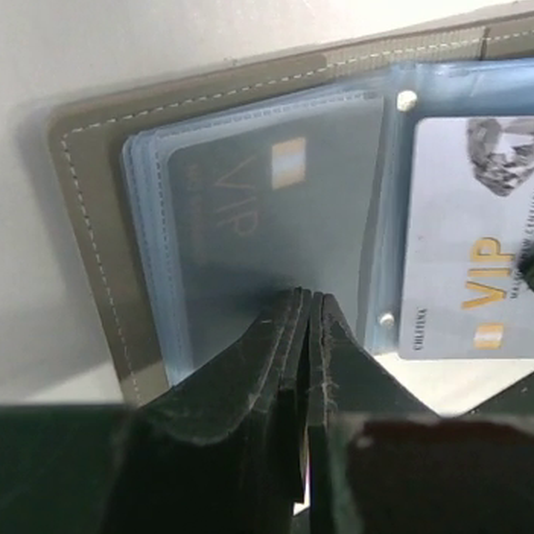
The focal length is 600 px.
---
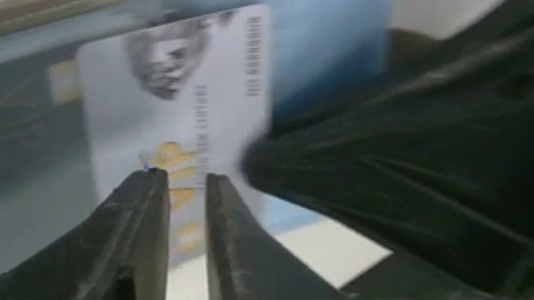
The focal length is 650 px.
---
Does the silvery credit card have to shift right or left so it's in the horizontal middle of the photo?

right

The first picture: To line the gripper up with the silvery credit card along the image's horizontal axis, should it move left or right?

right

